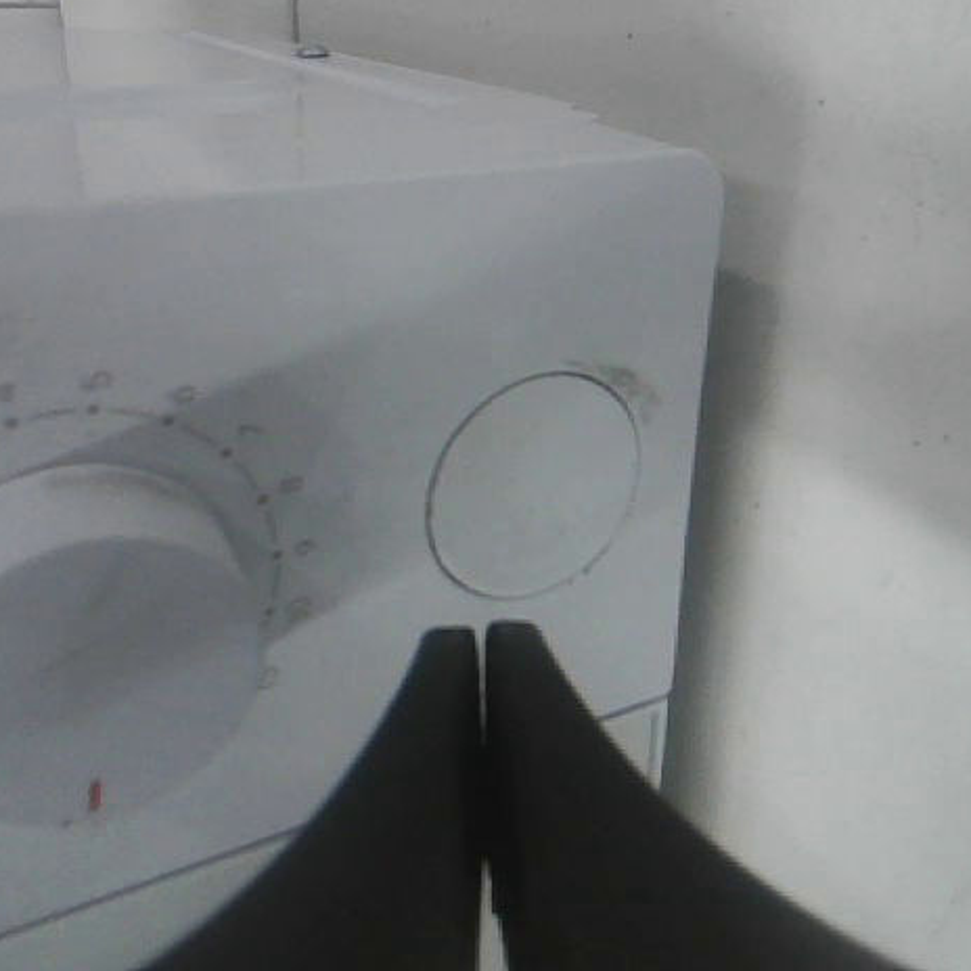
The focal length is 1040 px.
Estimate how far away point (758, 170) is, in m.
0.161
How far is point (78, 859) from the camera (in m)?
0.137
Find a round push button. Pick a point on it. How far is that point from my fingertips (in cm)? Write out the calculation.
Where the fingertips would meet: at (460, 702), depth ≈ 12.0 cm
Round push button: at (534, 484), depth ≈ 14.9 cm
Ahead = object depth - fingertip depth = 14.9 - 12.0 = 2.9 cm
Right of the fingertips ≈ 1.1 cm
Down from the fingertips ≈ -2.4 cm
Straight-line distance = sqrt(ahead^2 + right^2 + down^2) = sqrt(2.9^2 + 1.1^2 + (-2.4)^2) = 3.9 cm
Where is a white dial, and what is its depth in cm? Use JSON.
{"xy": [82, 635], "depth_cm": 10.9}
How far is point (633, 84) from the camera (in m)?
0.187
